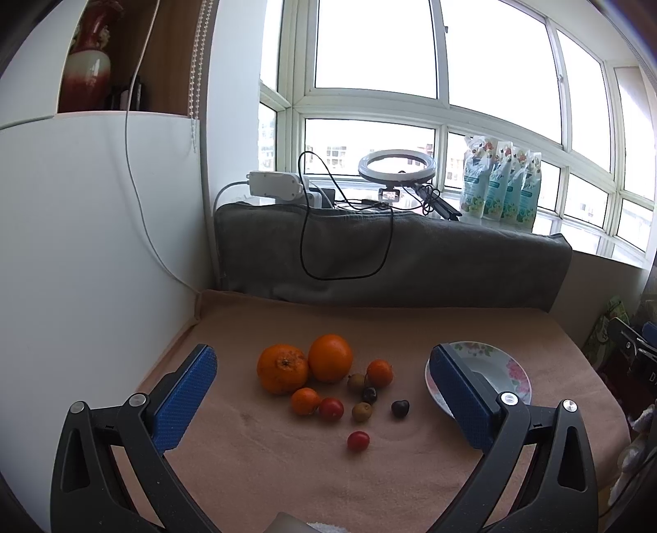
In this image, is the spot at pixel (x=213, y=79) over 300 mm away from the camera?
yep
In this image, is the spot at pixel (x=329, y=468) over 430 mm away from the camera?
nope
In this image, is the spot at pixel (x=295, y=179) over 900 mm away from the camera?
nope
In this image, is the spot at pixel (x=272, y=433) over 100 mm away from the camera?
yep
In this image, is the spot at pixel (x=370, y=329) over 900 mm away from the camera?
nope
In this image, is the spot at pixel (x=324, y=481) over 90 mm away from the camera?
yep
